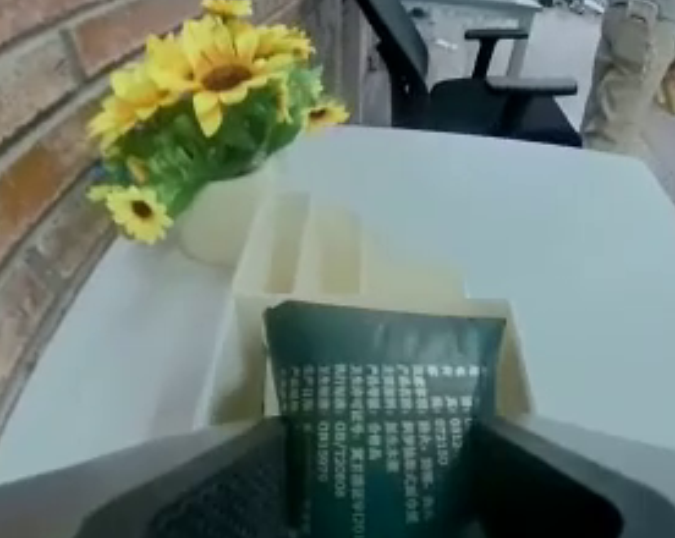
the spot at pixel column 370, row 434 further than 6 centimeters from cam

yes

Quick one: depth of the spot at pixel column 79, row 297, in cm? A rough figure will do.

roughly 29 centimeters

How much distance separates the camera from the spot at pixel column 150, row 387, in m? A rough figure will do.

roughly 0.24 meters

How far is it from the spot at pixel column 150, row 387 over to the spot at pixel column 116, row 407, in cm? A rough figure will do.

roughly 3 centimeters

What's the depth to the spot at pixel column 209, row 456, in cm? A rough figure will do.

roughly 7 centimeters

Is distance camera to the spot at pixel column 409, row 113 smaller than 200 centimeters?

yes

